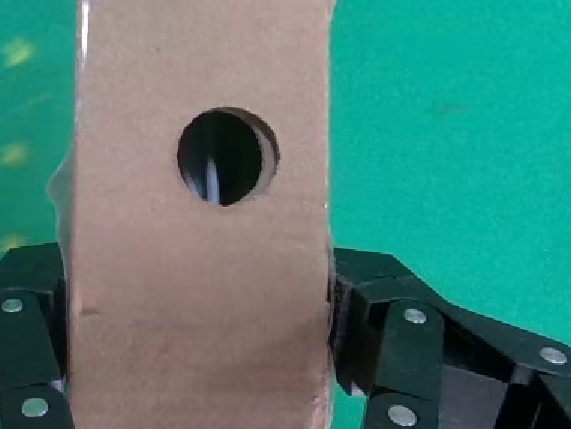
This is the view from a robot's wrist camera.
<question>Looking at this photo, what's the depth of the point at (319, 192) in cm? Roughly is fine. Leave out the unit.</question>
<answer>13</answer>
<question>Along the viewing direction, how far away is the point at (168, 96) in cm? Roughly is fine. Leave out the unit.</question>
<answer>12</answer>
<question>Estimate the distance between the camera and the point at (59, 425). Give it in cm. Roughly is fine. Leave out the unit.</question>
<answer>8</answer>
